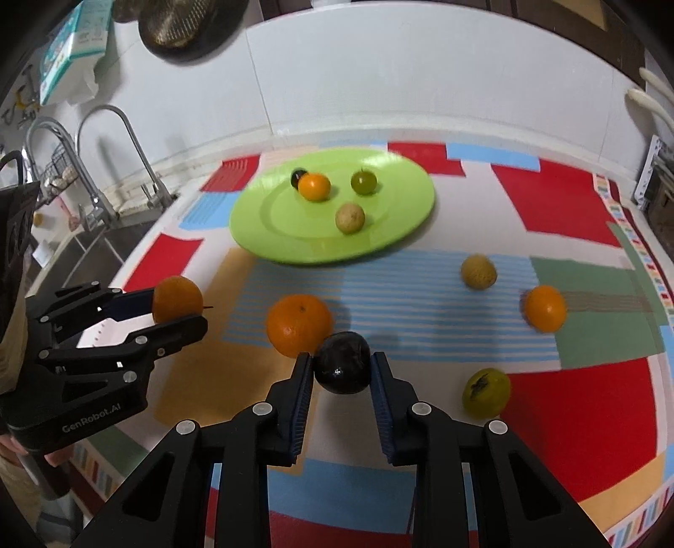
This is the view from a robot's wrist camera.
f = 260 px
Could you estimate how far the spot at pixel 183,206 is from the camera, in cm? Roughly is fine. Tell me briefly.
32cm, roughly.
Could you estimate how far the spot at pixel 240,423 is from the camera, in cm? Roughly is fine. Tell me briefly.
7cm, roughly.
Could you estimate how far the spot at pixel 231,246 is from the camera, in cm? Roughly is fine. Tell me briefly.
25cm, roughly.
